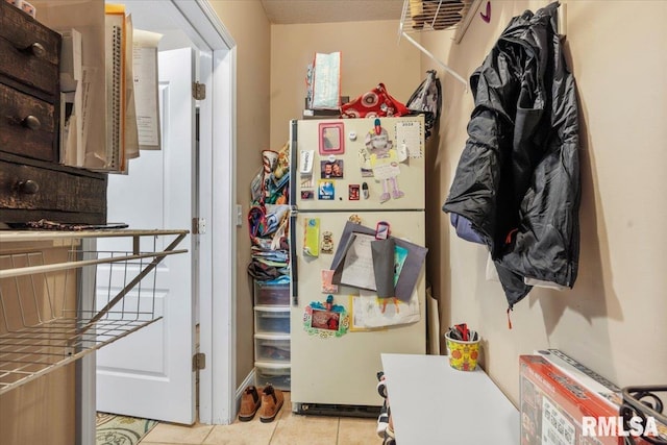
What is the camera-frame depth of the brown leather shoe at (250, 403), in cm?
180.4
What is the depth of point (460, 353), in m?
1.248
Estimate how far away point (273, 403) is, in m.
1.823
